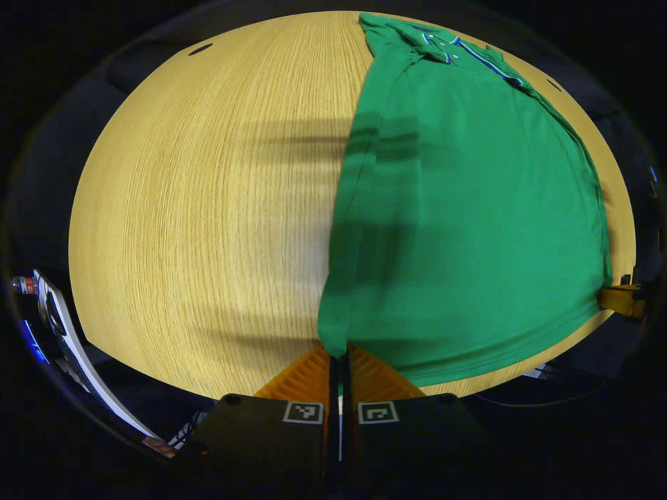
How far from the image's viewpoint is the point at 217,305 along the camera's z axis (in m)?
0.138

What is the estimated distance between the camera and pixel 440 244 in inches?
5.37

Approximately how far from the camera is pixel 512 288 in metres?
0.136

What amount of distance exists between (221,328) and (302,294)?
0.069 m

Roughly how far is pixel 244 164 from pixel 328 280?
111 millimetres

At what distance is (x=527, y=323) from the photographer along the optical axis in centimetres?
13.4

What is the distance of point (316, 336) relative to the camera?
0.137 m

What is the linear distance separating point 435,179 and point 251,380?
0.713 feet

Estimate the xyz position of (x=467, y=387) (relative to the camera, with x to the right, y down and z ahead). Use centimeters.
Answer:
(12.0, 14.2, 13.6)

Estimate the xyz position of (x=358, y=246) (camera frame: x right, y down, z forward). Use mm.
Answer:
(15, -2, 137)

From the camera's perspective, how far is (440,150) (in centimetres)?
13.7

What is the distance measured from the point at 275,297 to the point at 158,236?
0.381ft

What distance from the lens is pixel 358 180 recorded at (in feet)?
0.455

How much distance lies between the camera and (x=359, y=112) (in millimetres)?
141
